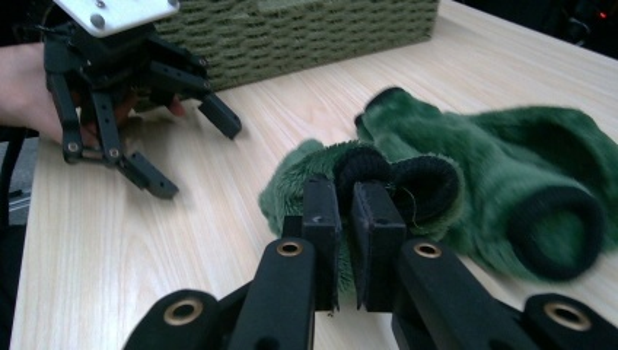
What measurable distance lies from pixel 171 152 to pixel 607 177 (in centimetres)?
31.3

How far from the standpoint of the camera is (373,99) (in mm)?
261

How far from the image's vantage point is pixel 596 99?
315mm

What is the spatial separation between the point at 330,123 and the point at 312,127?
0.058 ft

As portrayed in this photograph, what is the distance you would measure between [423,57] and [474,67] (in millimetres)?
59

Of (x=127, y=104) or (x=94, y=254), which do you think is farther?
(x=127, y=104)

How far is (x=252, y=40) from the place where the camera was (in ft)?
1.065

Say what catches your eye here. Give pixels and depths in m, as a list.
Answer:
- green fleece garment (494, 181): 0.167 m

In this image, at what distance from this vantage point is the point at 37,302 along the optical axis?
0.189 metres

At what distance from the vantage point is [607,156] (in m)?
0.185

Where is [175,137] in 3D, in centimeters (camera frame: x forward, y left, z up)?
(29.6, 12.4, 3.5)

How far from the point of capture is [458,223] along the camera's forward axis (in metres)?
0.186

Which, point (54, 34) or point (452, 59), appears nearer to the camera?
point (54, 34)

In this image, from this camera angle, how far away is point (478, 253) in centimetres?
18.5

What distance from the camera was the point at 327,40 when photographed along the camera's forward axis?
36.0 centimetres

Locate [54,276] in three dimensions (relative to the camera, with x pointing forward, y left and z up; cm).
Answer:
(20.1, 16.3, -6.5)

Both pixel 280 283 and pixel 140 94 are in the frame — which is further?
pixel 140 94

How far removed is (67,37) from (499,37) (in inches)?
18.72
